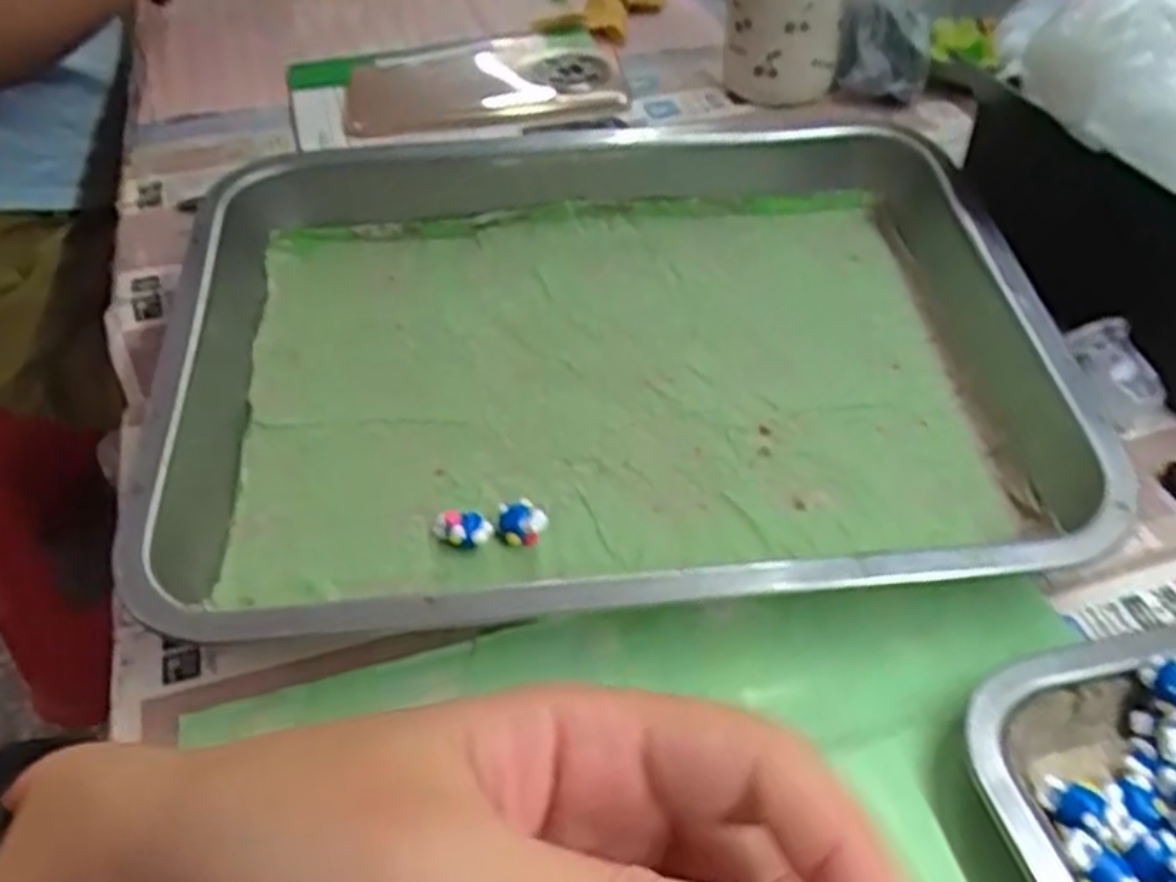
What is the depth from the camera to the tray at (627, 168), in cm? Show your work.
Opposite edges: (114, 538), (1133, 461)
True size across the view ~ 42.9 cm
Size in the image = sqrt((1133 - 114)**2 + (538 - 461)**2) = 1022 px
Focal length ~ 960 px
Distance from the camera = focal length * true size / size in the image = 960 * 42.9 / 1022 = 40.3 cm
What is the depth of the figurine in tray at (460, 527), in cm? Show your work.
Opposite edges: (433, 529), (493, 529)
True size across the view ~ 2.3 cm
Size in the image = 493 - 433 = 60 px
Distance from the camera = focal length * true size / size in the image = 960 * 2.3 / 60 = 36.8 cm
